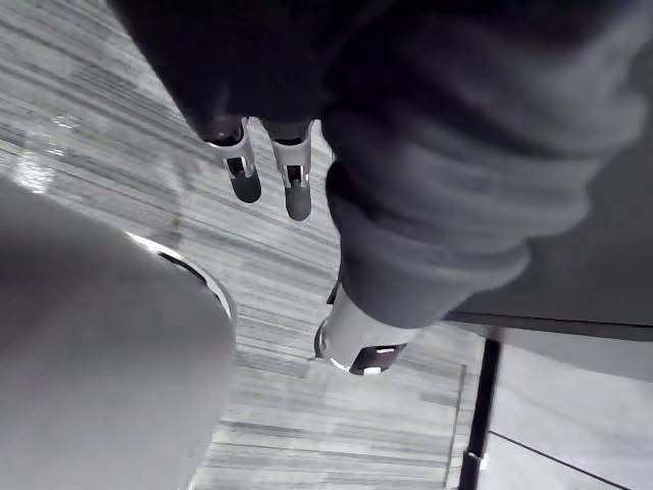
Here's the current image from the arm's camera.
Q1. Along the viewing direction, how far away is pixel (390, 216) (cm)? Digits only.
A1. 6.9

Q2. Tell me the distance from the viewpoint to pixel (456, 368). In cm, please. Digits only.
A2. 82.7

Q3. dist pixel (264, 375) to pixel (440, 328) (cm)? Digits only.
A3. 46.4

